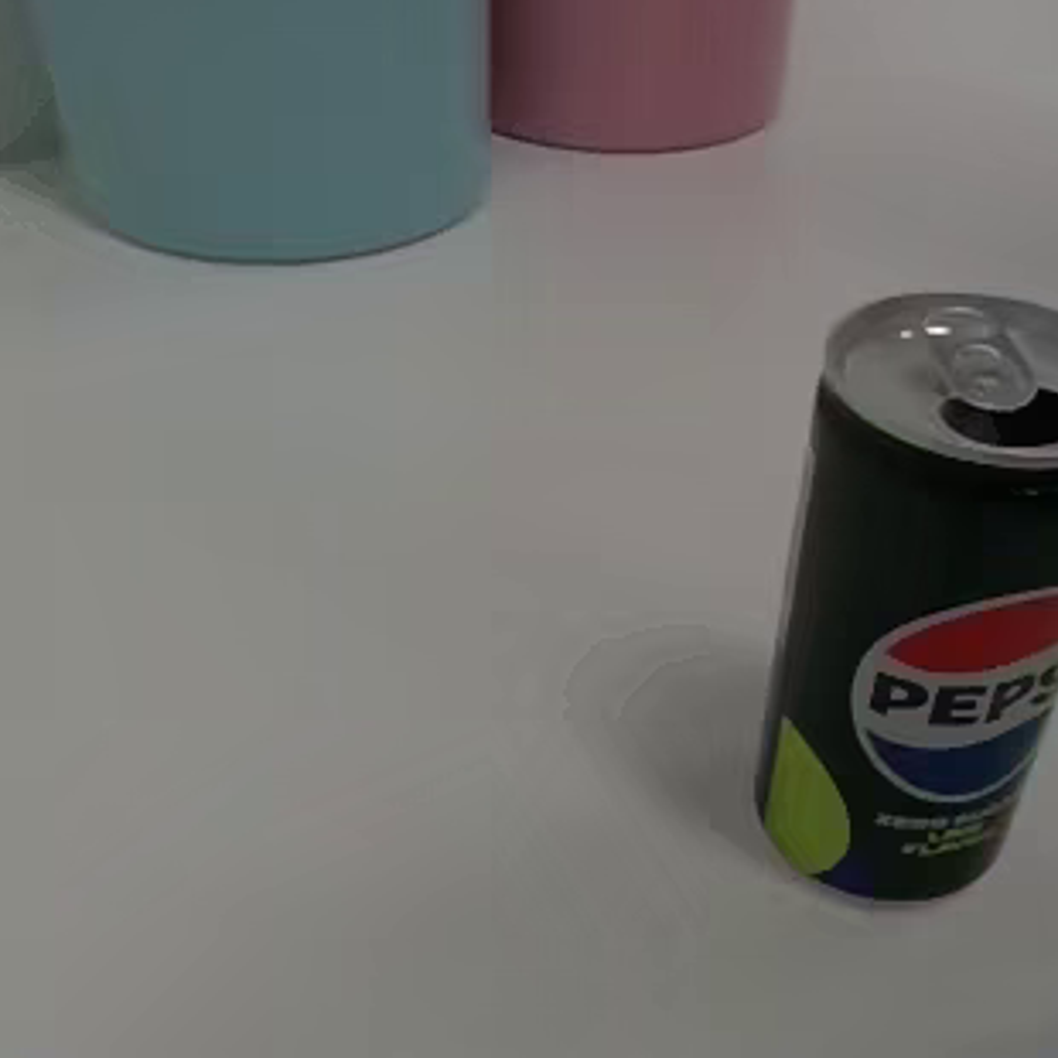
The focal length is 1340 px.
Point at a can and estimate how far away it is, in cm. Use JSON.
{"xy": [960, 598], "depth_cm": 21.0}
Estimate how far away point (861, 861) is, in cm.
25.4
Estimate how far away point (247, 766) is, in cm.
28.0
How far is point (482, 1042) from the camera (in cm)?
23.5
